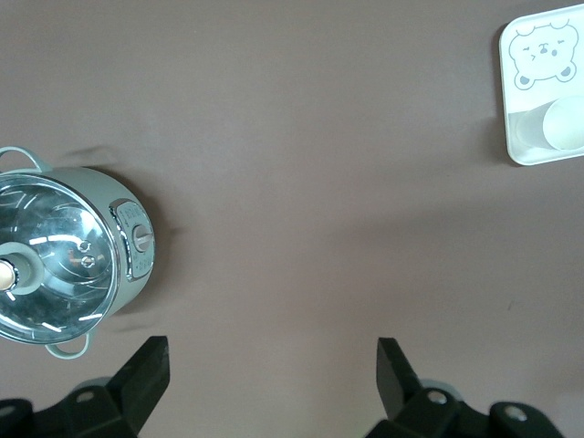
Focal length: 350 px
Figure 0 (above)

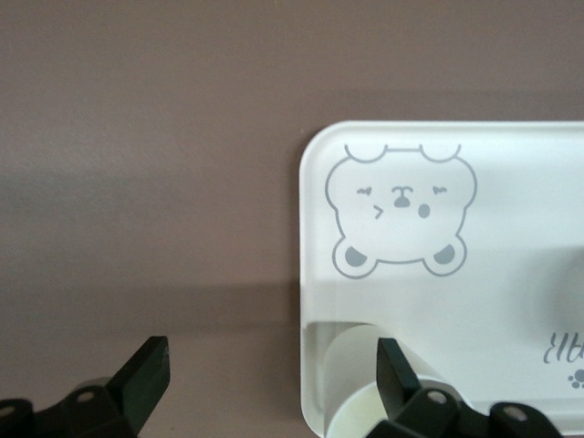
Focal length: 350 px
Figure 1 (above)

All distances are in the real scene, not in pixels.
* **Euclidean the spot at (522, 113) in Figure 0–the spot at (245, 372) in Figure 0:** 643 millimeters.
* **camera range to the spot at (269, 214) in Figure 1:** 239 millimeters.
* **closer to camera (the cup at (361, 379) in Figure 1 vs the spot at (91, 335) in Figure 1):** The cup at (361, 379) in Figure 1.
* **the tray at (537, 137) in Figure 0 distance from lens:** 551 millimeters.
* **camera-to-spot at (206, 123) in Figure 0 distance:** 571 millimeters.
